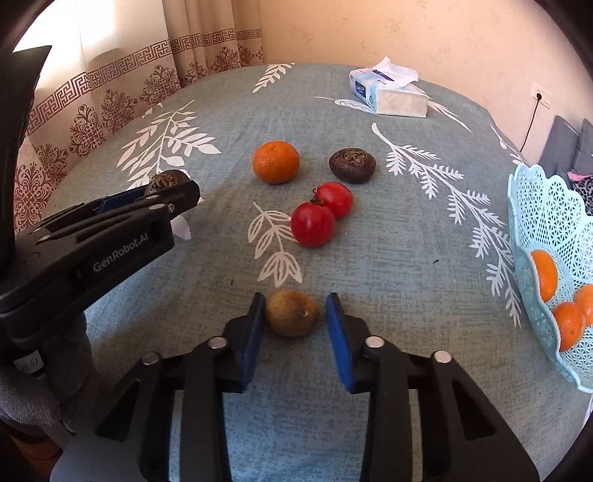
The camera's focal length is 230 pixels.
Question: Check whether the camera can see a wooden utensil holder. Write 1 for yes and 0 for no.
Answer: 0

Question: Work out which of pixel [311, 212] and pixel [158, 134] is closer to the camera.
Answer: pixel [311, 212]

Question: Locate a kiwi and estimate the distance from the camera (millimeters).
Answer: [292, 313], 106 millimetres

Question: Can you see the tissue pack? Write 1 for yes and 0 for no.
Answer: 1

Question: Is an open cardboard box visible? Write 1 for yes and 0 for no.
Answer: 0

